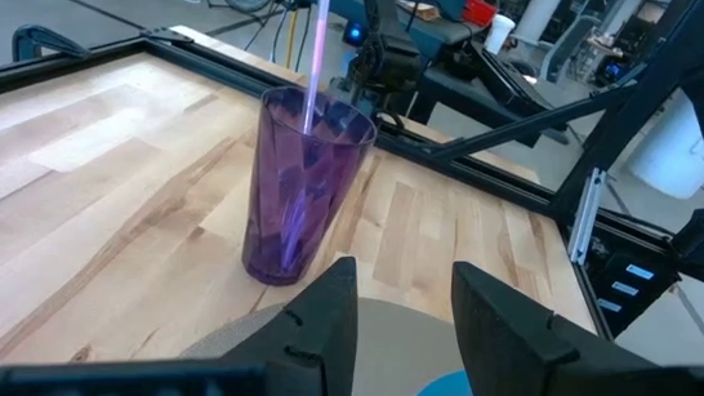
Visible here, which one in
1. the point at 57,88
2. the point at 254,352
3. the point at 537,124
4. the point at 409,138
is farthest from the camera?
the point at 409,138

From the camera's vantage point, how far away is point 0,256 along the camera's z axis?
314mm

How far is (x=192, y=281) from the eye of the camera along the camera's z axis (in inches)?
13.77

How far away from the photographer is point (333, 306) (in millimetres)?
77

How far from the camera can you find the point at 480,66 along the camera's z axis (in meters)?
0.999

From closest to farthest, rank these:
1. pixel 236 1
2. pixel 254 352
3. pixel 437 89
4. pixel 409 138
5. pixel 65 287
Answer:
pixel 254 352, pixel 65 287, pixel 409 138, pixel 437 89, pixel 236 1

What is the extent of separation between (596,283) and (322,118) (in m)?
0.600

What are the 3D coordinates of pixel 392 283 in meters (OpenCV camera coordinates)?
(0.042, 0.087, 0.426)

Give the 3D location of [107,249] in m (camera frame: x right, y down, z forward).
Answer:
(-0.199, 0.042, 0.348)

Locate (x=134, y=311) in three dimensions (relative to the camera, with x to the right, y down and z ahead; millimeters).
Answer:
(-159, 83, 312)

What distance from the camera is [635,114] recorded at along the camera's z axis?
0.569 metres

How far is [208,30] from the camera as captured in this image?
325.0 centimetres

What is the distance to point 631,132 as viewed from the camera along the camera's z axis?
582mm

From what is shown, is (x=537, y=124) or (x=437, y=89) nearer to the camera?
(x=537, y=124)

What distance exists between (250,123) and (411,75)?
0.808 feet

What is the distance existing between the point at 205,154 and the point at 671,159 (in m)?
4.081

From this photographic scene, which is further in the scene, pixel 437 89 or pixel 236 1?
pixel 236 1

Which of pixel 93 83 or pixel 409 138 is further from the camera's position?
pixel 409 138

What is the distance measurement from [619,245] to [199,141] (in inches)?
26.03

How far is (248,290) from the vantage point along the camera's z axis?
360mm

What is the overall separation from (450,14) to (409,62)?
0.574m

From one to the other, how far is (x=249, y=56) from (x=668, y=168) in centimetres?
390.9

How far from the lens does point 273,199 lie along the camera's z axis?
31.8 centimetres
